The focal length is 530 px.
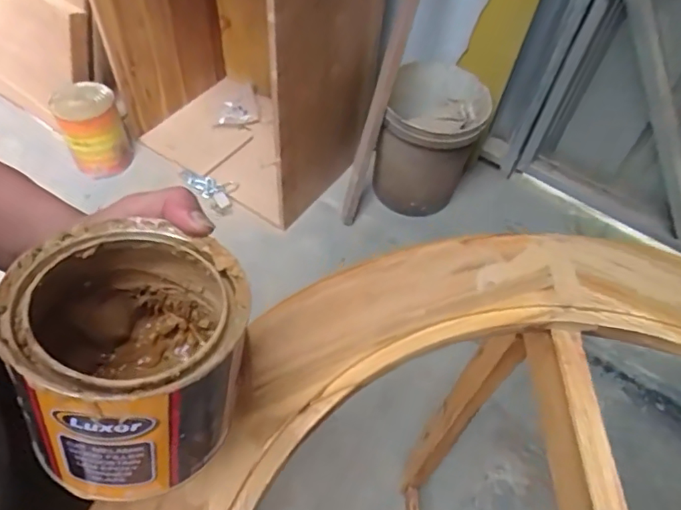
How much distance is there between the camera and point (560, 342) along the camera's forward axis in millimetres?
488

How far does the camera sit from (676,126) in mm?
1518

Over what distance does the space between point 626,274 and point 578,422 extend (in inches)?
6.17

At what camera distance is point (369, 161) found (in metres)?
1.86

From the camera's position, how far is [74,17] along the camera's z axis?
5.623 ft

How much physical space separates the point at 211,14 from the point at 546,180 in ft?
4.55

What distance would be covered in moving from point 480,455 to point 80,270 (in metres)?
1.16

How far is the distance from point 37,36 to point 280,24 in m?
1.01

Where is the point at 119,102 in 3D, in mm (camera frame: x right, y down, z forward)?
(-772, -532, 1846)

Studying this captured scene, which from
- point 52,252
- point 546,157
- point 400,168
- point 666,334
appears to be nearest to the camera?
point 52,252

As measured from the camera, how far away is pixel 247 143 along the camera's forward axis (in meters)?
1.97

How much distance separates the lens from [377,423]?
1.29 m

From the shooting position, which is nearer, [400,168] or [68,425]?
[68,425]

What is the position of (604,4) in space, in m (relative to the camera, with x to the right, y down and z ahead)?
(0.672, -0.639, 1.352)

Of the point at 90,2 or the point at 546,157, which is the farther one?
the point at 546,157

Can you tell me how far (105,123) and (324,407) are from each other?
5.522 ft

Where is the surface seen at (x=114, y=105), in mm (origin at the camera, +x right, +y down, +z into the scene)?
(-763, -505, 1782)

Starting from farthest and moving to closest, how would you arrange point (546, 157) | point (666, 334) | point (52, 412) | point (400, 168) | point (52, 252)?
point (546, 157)
point (400, 168)
point (666, 334)
point (52, 252)
point (52, 412)

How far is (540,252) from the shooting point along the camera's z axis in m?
0.51

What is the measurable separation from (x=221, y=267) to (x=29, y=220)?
0.13 metres

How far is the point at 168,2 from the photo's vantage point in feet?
5.94

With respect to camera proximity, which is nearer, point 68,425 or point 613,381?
point 68,425

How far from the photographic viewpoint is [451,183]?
162.1 cm
